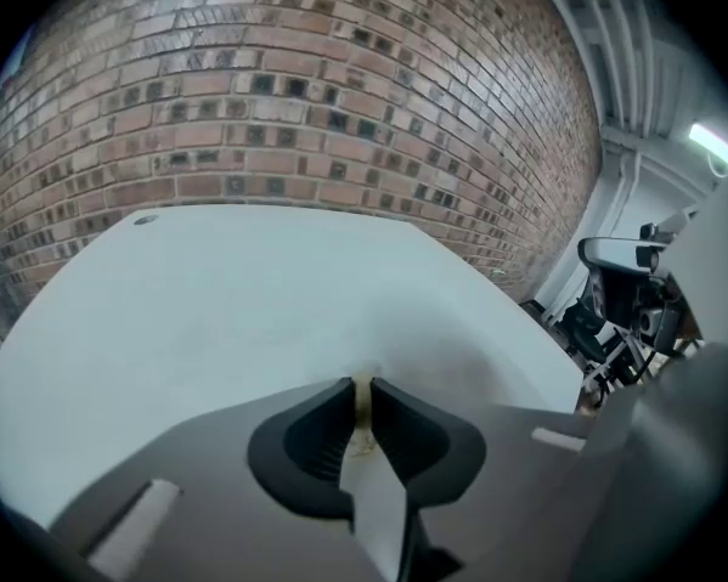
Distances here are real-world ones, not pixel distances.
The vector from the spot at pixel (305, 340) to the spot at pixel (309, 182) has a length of 426 millimeters.
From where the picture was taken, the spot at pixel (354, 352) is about 151 millimeters away.
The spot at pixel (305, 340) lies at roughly 148 millimeters from the camera.
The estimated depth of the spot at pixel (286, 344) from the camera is 140 millimeters.
